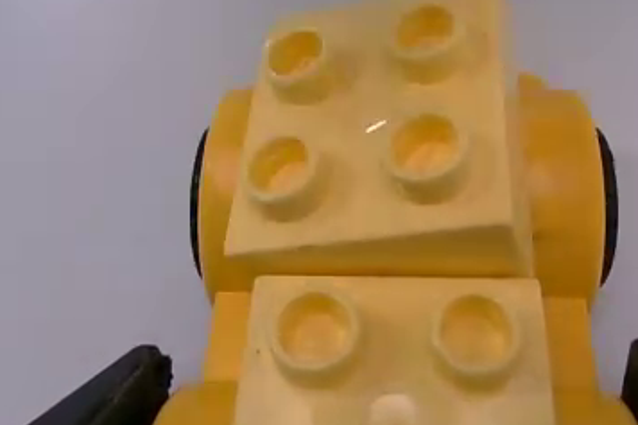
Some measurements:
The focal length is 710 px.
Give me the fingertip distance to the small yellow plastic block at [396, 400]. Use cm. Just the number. 2.4
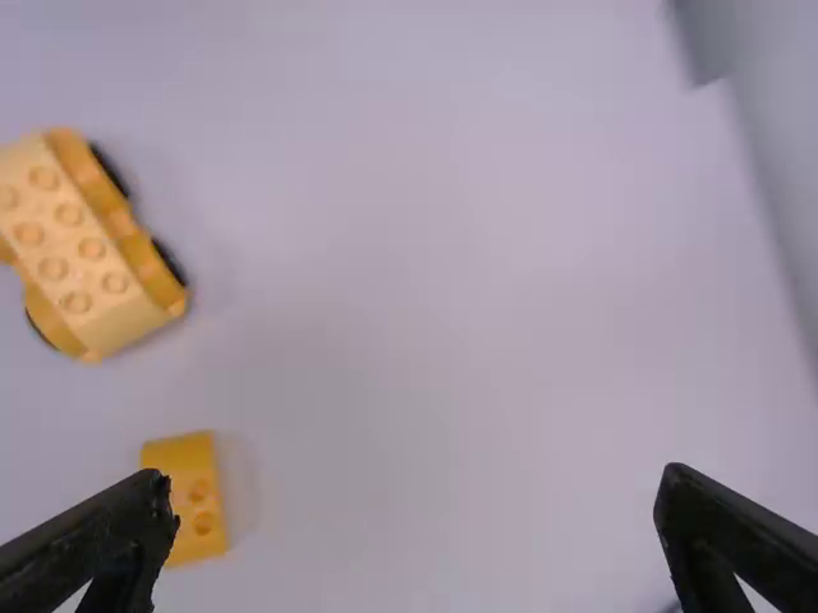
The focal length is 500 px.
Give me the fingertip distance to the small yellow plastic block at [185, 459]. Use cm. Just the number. 17.6
